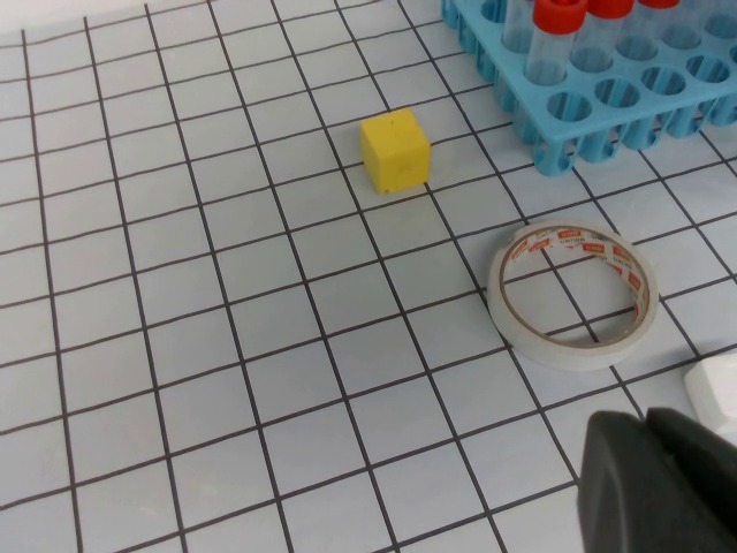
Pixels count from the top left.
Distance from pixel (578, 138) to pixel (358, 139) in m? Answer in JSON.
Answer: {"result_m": 0.150}
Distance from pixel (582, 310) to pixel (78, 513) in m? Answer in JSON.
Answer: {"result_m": 0.294}
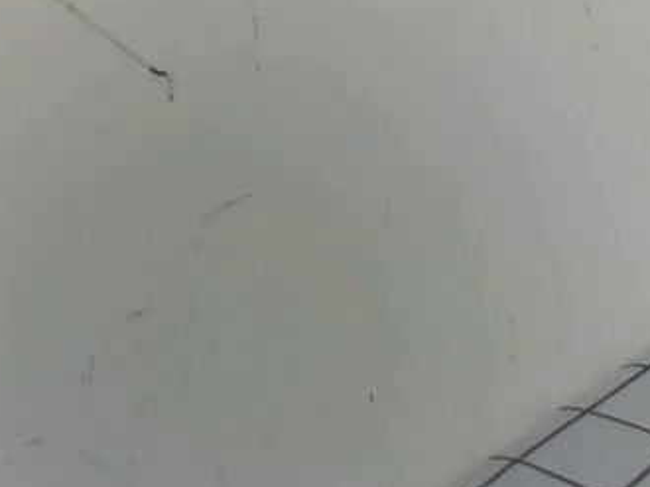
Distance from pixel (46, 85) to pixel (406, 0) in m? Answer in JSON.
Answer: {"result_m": 0.150}
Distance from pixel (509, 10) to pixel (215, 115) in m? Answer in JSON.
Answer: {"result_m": 0.148}
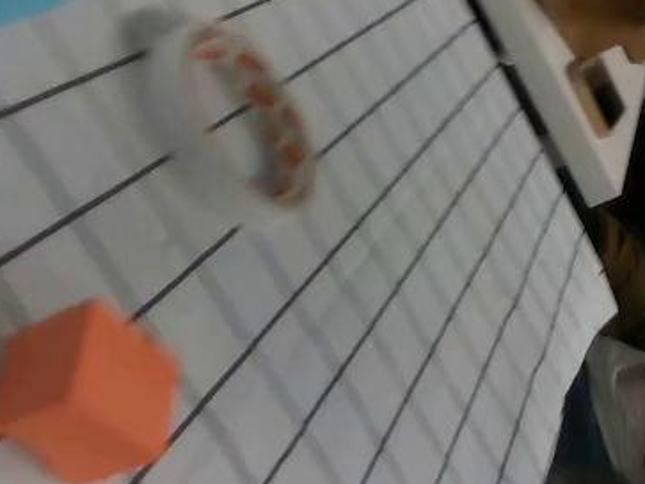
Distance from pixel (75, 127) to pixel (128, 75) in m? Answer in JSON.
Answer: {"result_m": 0.052}
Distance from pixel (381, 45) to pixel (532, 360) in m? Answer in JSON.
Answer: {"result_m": 0.231}
